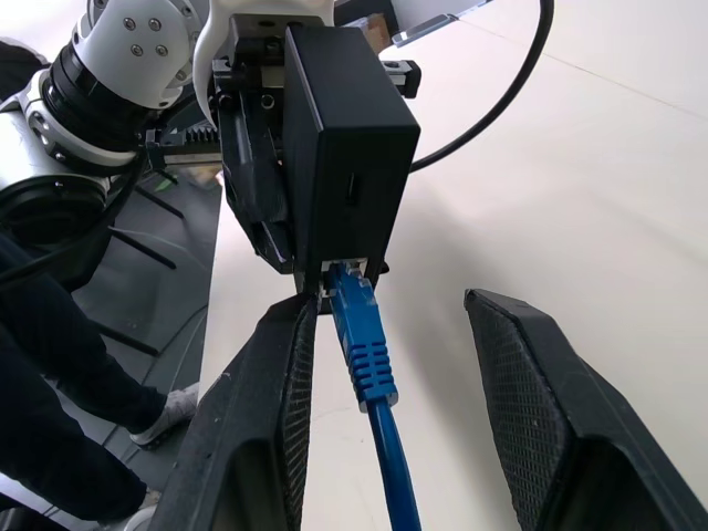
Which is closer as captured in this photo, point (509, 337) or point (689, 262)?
point (509, 337)

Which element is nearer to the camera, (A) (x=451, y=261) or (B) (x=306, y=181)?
(B) (x=306, y=181)

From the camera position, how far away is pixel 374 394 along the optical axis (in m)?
0.093

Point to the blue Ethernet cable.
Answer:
[372, 371]

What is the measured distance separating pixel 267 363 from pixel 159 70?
0.183 meters

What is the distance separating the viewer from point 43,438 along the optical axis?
0.793 m

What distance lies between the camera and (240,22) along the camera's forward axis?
132 mm

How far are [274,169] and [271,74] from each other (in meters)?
0.040

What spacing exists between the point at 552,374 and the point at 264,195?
76mm

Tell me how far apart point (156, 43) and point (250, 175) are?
122 mm

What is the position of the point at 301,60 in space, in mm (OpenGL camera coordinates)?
(-11, 46, -97)

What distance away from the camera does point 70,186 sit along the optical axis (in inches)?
9.04

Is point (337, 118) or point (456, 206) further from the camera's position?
point (456, 206)

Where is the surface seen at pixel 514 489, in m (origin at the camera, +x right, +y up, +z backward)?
(0.028, -0.038, -0.073)

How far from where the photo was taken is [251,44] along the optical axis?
131 millimetres

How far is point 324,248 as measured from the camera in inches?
4.05

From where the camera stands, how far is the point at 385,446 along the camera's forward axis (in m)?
0.085

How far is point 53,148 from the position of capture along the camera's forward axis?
0.220 meters
